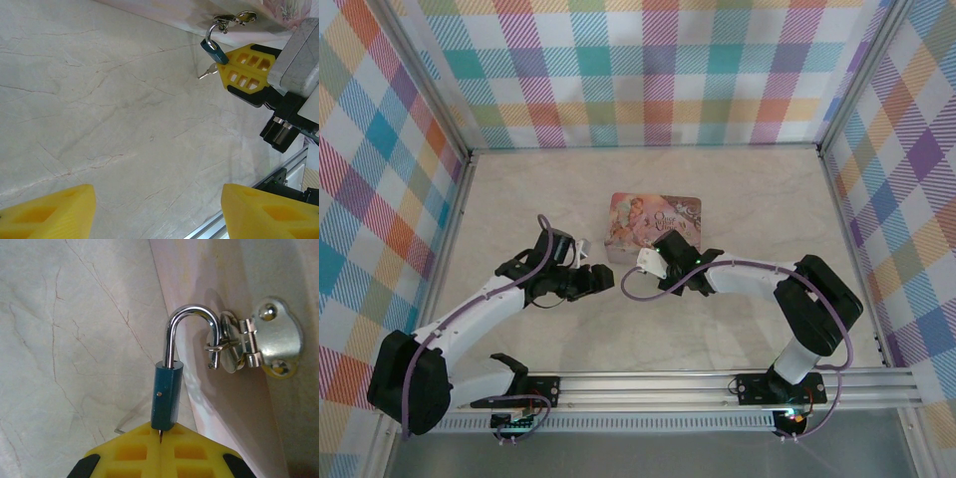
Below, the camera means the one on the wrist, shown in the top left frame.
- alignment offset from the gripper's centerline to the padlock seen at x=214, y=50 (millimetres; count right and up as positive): +54, +51
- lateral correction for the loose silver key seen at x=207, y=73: right
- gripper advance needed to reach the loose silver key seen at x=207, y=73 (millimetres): 187
